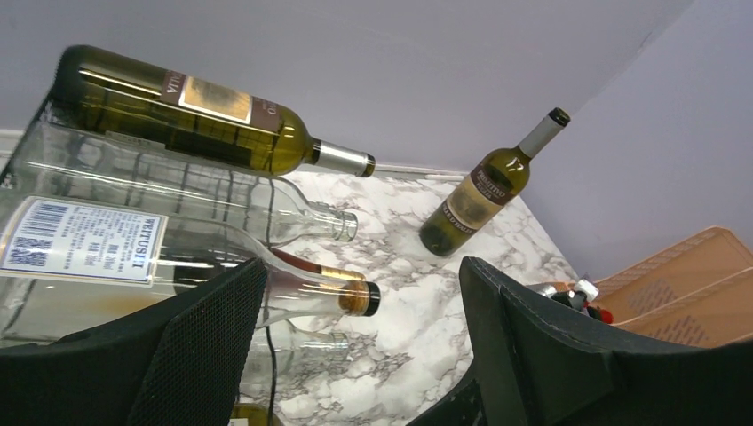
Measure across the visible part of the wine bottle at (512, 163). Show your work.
True size ≈ 29.2 cm
Opposite edges: (427, 249), (564, 112)
Size in the image = √((564 − 427)² + (249 − 112)²) = 194 px
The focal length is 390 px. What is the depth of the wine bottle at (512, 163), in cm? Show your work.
Depth = focal length × true size / size in the image = 390 × 29.2 / 194 = 58.7 cm
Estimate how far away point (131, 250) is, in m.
0.210
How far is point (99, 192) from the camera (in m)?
0.280
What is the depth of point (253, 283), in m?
0.133
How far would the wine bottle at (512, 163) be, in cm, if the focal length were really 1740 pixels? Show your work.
Depth = focal length × true size / size in the image = 1740 × 29.2 / 194 = 261.9 cm
